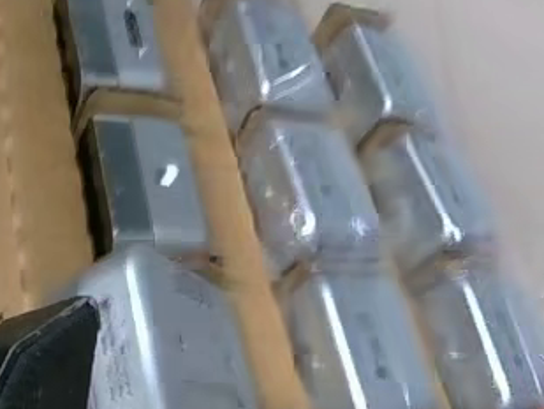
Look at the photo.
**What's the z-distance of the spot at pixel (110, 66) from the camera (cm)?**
Roughly 18.3 cm

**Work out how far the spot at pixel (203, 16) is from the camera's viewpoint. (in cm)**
Roughly 22.4 cm

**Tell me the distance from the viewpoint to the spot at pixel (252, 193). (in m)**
Roughly 0.189 m

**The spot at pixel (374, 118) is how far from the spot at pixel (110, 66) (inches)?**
Roughly 3.4 in

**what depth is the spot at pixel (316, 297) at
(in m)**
Roughly 0.170 m

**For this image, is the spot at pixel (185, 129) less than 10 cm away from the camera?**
No

